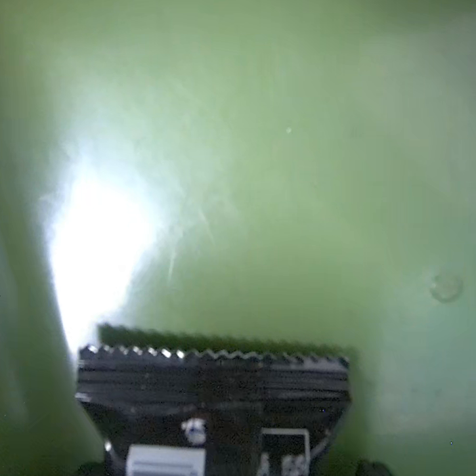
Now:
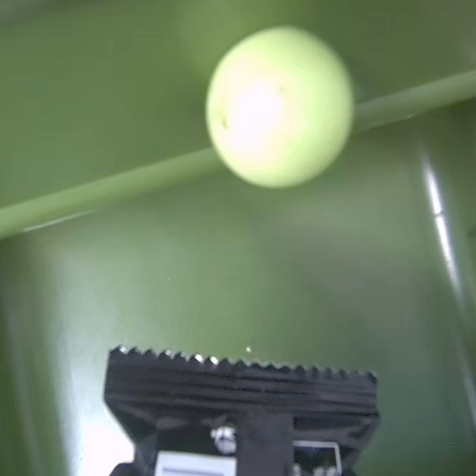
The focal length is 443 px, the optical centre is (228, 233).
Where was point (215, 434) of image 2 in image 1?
moved
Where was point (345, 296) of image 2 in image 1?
out of view
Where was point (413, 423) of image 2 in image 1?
out of view
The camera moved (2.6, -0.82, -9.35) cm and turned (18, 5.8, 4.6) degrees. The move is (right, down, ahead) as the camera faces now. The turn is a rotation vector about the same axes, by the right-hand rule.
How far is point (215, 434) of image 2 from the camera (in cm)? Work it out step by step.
Match in image 1: it moved, so can't triangulate
Depth: about 8.1 cm
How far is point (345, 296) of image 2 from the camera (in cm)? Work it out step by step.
Match in image 1: out of view, so can't triangulate
Depth: about 18.3 cm
